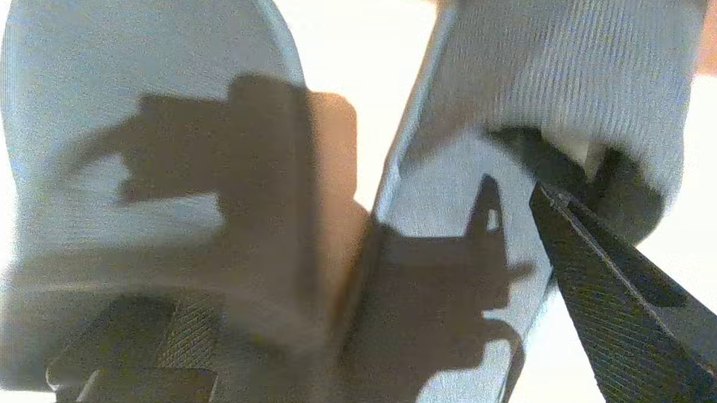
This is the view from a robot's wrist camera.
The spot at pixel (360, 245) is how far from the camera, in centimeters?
Looks like 14.8 centimeters.
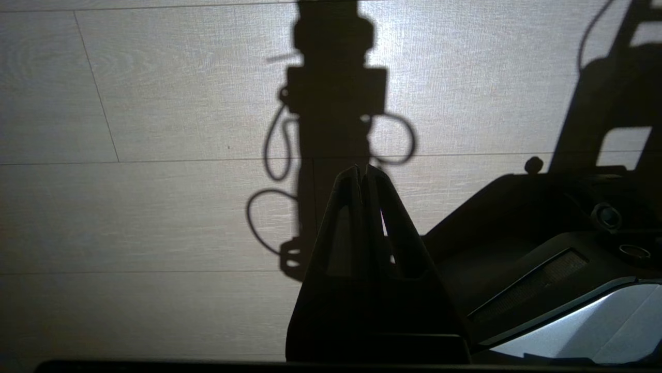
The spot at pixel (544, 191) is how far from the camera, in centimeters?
Looks like 49.6 centimeters.
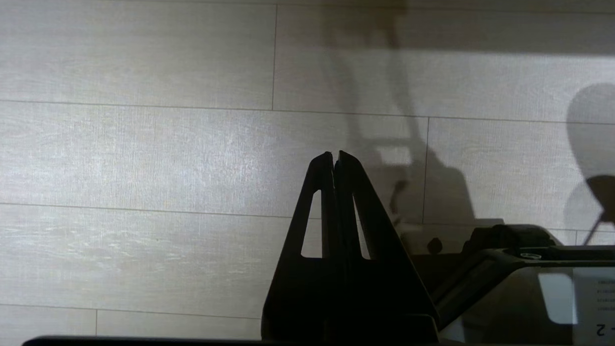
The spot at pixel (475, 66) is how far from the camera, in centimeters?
Looks like 58.4 centimeters.
